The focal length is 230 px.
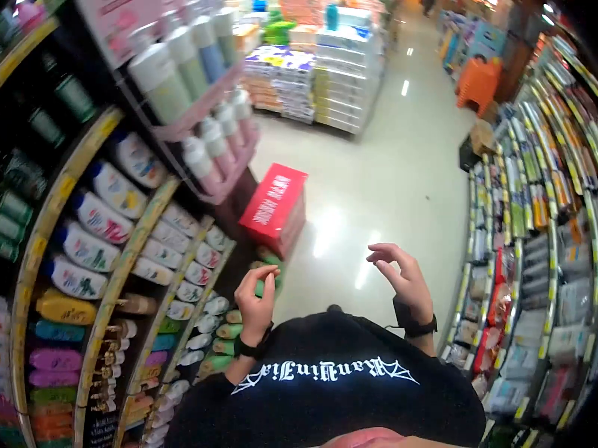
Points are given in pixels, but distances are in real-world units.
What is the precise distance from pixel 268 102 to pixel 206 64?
1501mm

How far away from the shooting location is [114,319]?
54.8 cm

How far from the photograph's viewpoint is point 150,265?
603 millimetres

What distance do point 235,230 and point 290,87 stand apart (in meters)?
1.204

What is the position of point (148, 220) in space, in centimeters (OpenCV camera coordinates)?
(-40.9, -1.0, 52.9)

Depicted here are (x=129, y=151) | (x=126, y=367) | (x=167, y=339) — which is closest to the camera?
(x=129, y=151)

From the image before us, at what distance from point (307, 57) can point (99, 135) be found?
1.626 m

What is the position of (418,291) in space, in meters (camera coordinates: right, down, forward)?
(0.194, 0.107, 0.321)

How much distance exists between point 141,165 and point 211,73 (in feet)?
0.934

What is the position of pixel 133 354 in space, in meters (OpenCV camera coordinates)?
(-0.629, 0.512, 0.602)

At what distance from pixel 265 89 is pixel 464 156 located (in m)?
1.861

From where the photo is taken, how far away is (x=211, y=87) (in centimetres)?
44.6

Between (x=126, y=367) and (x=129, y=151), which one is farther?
(x=126, y=367)

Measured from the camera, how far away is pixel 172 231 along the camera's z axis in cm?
66.1

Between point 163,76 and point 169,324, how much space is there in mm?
968

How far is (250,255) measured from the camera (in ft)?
4.079

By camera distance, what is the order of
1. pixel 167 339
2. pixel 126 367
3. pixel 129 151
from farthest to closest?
pixel 167 339 > pixel 126 367 > pixel 129 151

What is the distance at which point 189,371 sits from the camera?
3.658 feet

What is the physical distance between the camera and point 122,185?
42.7 cm

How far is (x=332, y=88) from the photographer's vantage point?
146.7 centimetres

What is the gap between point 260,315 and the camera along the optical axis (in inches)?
13.55
